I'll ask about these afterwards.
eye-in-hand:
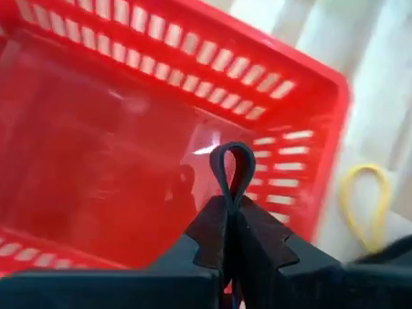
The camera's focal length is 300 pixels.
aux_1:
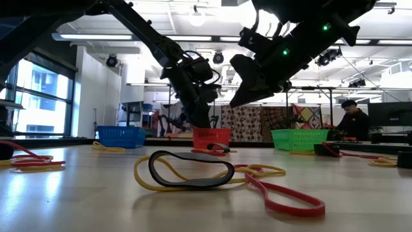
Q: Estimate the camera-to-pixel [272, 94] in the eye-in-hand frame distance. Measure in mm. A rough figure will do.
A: 125 millimeters
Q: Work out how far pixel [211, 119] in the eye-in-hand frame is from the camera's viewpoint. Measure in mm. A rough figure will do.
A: 149 millimeters
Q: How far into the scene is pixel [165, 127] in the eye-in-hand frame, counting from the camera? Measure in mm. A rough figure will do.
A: 144 millimeters
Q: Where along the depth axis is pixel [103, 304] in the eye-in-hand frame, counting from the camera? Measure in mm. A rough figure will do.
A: 35 millimeters
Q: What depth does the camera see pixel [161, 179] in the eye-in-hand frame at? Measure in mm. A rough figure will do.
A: 141 millimeters
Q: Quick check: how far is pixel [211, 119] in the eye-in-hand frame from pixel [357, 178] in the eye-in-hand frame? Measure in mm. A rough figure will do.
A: 92 millimeters
